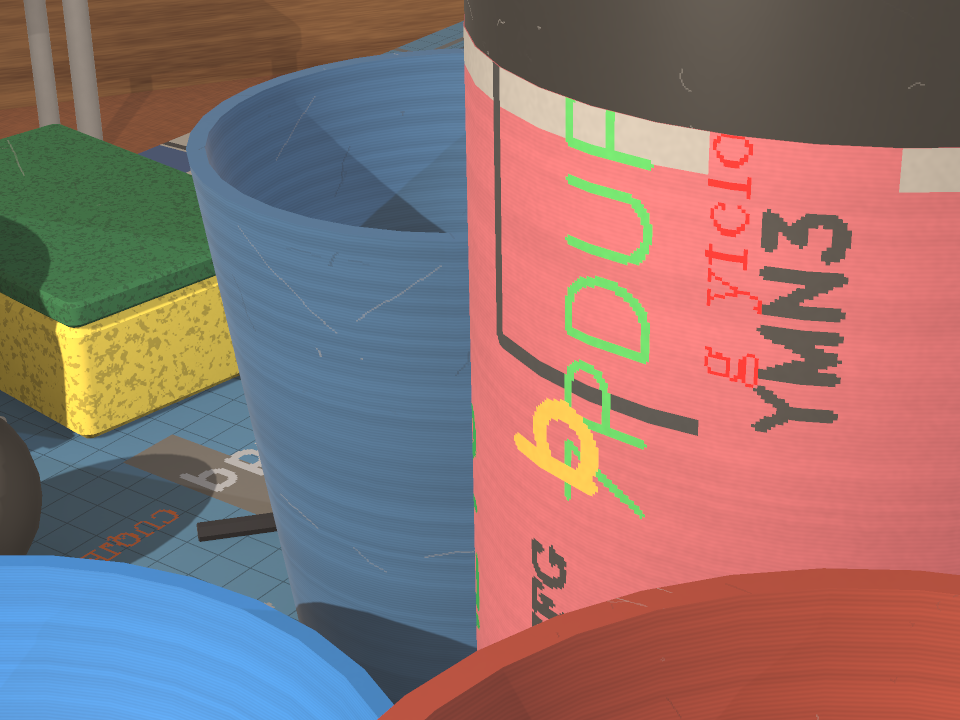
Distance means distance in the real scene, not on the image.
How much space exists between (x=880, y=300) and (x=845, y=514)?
0.066 ft

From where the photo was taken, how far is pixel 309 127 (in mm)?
332

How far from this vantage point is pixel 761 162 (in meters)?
0.149

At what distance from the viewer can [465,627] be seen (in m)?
0.302

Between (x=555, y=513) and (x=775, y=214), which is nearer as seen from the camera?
(x=775, y=214)

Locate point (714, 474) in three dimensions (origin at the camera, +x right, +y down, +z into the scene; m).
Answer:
(0.020, 0.010, 0.163)

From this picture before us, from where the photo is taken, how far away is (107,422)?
0.418 metres

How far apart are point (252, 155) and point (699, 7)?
184mm

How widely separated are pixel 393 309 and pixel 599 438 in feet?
0.341

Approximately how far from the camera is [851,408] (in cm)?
15.6

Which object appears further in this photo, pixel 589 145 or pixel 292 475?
pixel 292 475

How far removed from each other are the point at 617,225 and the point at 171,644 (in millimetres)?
141

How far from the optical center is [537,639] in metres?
0.149

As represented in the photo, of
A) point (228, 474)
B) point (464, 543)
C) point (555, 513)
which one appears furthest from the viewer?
point (228, 474)

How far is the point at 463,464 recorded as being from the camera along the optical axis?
11.15 inches

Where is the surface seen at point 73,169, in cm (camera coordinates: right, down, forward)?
(-10.3, -4.8, 47.5)

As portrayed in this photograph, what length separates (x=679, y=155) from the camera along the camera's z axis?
0.499 feet

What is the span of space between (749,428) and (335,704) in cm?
11.3

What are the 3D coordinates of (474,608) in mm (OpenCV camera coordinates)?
(-1, 40, 299)

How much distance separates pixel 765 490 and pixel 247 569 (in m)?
0.222

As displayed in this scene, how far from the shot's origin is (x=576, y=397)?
169 mm

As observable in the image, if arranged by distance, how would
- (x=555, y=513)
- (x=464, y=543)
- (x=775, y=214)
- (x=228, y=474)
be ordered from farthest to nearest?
(x=228, y=474), (x=464, y=543), (x=555, y=513), (x=775, y=214)
